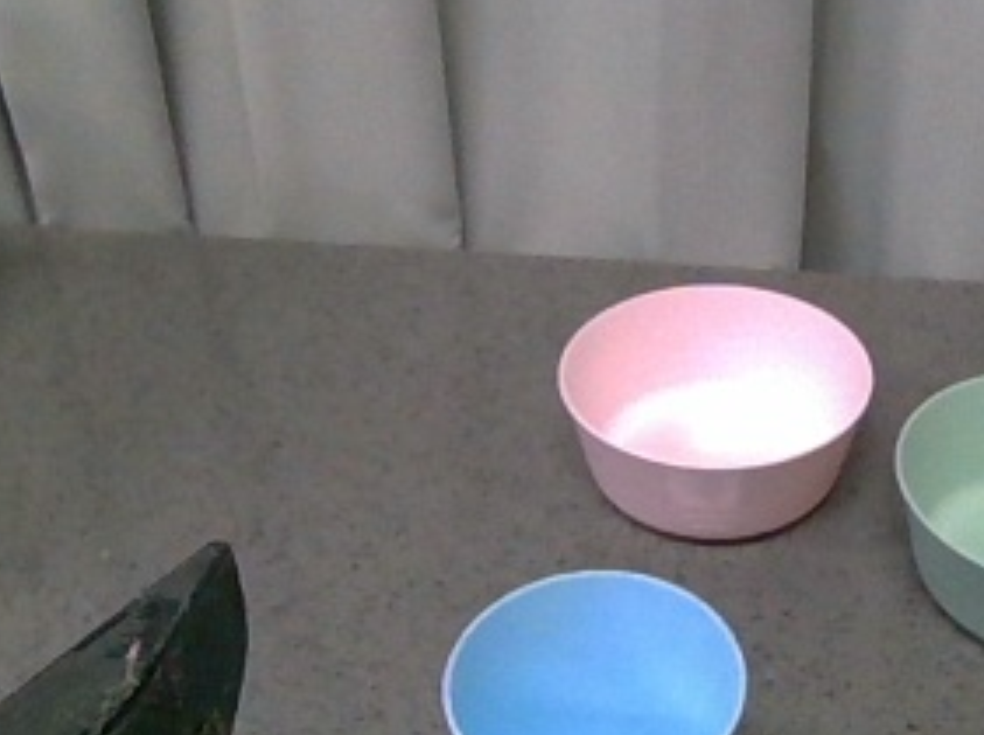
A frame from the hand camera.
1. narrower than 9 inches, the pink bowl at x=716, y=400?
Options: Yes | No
Yes
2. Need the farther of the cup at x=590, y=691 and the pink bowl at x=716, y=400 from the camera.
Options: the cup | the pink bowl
the pink bowl
